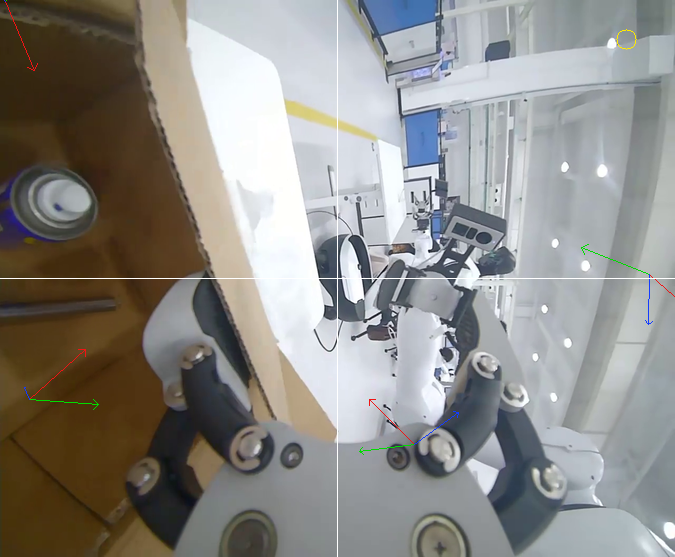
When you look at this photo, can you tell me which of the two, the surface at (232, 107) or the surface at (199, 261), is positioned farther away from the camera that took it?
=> The surface at (232, 107).
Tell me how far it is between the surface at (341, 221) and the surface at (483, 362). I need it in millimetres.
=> 2491 mm.
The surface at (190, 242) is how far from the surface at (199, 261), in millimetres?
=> 17 mm.
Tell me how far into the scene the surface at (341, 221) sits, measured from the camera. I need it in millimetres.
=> 2501 mm.
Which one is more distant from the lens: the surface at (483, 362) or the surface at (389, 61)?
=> The surface at (389, 61).
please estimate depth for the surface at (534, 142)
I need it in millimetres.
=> 5112 mm.
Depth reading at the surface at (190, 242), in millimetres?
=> 206 mm.
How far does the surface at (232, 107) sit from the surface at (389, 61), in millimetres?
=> 5643 mm.
